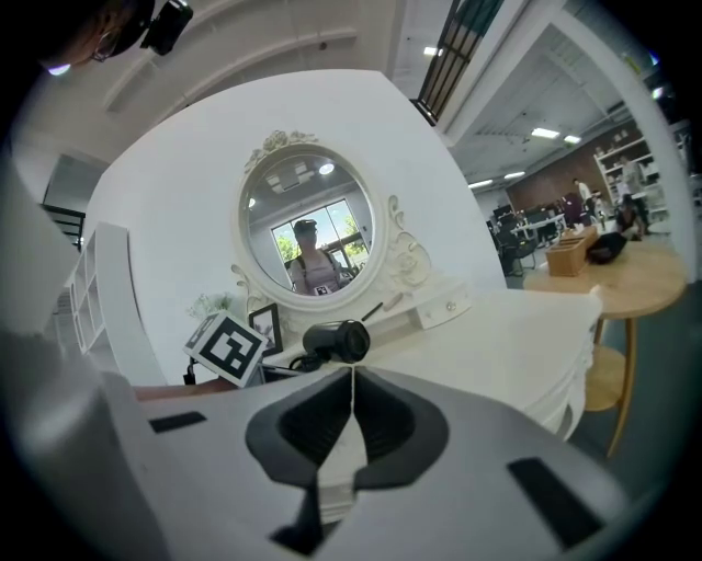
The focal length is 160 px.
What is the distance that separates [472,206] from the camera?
21.88 inches

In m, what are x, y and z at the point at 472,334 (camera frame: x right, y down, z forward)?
(0.258, 0.112, 0.307)

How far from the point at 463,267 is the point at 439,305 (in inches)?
9.65

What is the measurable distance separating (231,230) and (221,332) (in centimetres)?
52.7

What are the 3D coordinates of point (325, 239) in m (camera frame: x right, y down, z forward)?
(-0.097, -0.152, 0.555)

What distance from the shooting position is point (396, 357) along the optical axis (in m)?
0.362

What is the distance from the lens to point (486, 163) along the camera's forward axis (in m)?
2.524

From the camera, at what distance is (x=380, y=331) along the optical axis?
1.735 ft

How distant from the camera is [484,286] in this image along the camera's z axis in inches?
21.59

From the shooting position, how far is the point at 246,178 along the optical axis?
495 millimetres

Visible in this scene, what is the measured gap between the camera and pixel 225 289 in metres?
0.512

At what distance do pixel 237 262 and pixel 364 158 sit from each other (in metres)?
0.586

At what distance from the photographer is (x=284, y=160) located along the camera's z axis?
53.0cm

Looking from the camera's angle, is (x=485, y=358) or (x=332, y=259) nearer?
(x=485, y=358)

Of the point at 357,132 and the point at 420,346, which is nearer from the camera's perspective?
the point at 420,346

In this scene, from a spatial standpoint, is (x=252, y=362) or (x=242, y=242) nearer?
(x=252, y=362)

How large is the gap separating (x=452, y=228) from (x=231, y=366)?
697 millimetres
